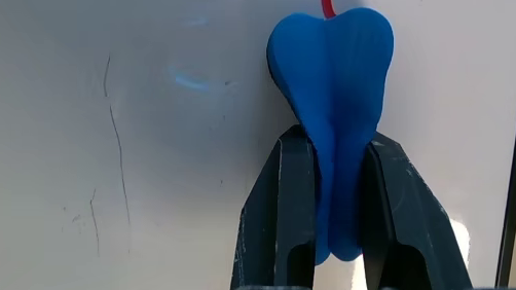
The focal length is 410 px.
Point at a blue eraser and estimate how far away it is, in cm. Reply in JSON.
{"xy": [329, 64], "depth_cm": 11.1}
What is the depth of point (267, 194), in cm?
9.1
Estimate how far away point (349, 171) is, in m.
0.11
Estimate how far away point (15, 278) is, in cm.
13.1
